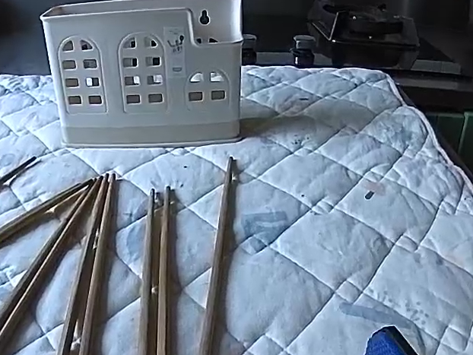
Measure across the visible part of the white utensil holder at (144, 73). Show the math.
Real span ≈ 19.2 cm
Edges: (51, 75), (240, 69)
Span in the image = √((240 - 51)² + (75 - 69)²) = 189 px
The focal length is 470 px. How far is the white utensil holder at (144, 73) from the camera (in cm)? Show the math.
Distance = focal length × real span / span in the image = 470 × 19.2 / 189 = 47.7 cm
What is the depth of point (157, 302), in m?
0.305
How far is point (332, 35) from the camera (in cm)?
87.3
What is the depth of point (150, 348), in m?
0.273
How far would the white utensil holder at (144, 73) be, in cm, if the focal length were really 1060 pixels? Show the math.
Distance = focal length × real span / span in the image = 1060 × 19.2 / 189 = 107.7 cm
